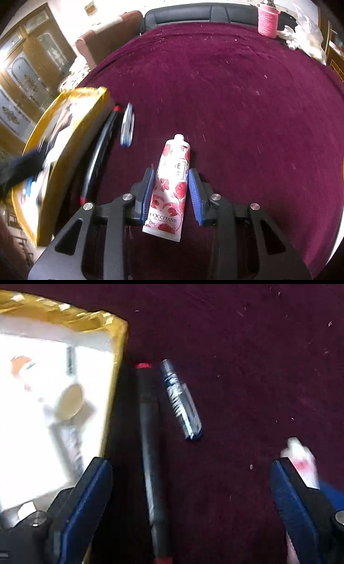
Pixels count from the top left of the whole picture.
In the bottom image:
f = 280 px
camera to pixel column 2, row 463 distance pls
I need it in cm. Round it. 14
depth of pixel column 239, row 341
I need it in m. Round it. 0.26
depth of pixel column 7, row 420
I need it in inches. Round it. 6
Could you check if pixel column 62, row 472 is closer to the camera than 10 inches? Yes
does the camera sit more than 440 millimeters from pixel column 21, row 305 No
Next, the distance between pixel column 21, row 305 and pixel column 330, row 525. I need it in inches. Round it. 9
